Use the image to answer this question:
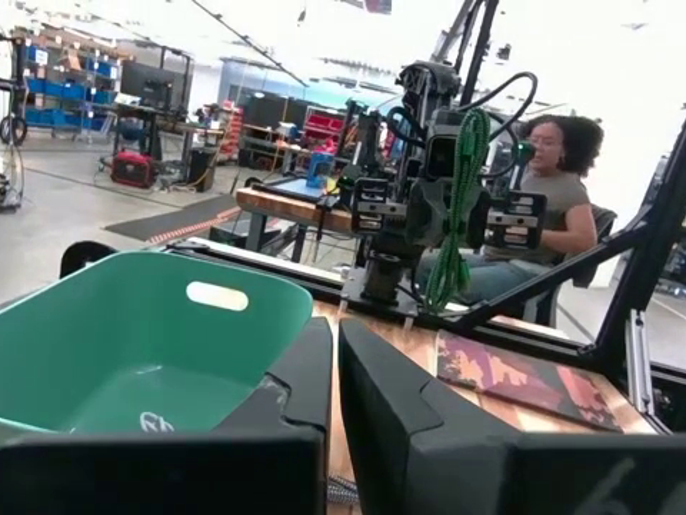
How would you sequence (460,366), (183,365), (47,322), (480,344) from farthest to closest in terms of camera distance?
(480,344), (460,366), (183,365), (47,322)

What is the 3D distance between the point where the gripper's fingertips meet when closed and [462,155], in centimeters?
32.9

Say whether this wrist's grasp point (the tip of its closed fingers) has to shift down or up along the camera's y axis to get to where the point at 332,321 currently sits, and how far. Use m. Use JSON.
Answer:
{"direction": "down", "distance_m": 0.074}

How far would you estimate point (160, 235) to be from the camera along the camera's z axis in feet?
11.899

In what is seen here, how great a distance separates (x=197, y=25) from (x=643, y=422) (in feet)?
18.447

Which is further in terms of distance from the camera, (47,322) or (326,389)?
(47,322)

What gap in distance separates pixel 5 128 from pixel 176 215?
5.212ft

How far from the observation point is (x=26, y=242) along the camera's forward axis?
294.6cm

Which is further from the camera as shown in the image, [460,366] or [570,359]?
[570,359]

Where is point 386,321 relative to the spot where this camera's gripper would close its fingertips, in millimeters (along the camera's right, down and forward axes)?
(66, 80, 626)

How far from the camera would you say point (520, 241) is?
1.518ft

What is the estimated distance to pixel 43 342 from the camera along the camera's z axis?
308mm

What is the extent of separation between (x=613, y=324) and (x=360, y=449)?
2.514ft

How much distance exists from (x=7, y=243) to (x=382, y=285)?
3087 mm

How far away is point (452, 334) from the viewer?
734mm

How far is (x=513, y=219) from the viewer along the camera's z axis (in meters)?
0.461

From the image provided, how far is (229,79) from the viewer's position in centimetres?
520.1

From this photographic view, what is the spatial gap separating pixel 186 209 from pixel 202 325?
4389 millimetres

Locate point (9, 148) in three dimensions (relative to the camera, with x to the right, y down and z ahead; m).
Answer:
(-2.860, -0.940, 3.710)

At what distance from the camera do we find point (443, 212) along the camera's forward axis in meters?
0.456

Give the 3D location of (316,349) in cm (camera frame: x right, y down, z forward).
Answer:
(-0.5, 1.7, 8.6)

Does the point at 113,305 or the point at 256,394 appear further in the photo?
the point at 113,305

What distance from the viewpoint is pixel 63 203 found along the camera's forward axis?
392.8cm

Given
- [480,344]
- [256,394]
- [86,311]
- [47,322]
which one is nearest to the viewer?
[256,394]

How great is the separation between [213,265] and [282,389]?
0.383 m

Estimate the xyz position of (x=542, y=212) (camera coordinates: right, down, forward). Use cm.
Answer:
(19.2, -4.4, 46.5)

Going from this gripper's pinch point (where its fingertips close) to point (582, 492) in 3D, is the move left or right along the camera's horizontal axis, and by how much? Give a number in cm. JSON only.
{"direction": "right", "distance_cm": 1.8}
